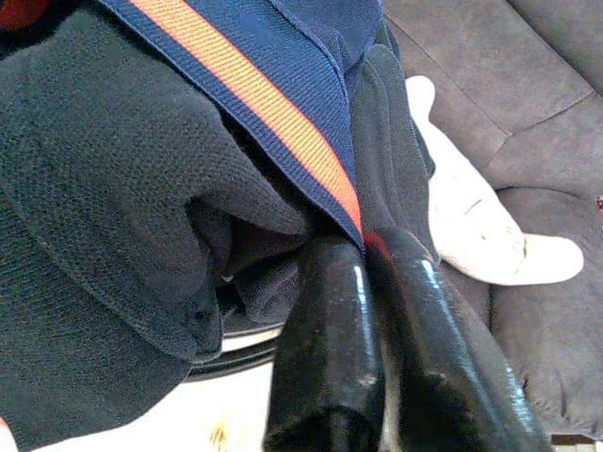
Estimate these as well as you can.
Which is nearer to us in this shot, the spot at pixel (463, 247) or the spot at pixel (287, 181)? spot at pixel (287, 181)
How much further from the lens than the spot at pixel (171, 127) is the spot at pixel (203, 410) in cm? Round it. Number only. 72
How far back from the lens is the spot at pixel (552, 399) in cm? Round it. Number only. 62
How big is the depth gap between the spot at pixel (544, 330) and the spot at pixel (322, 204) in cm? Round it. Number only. 58
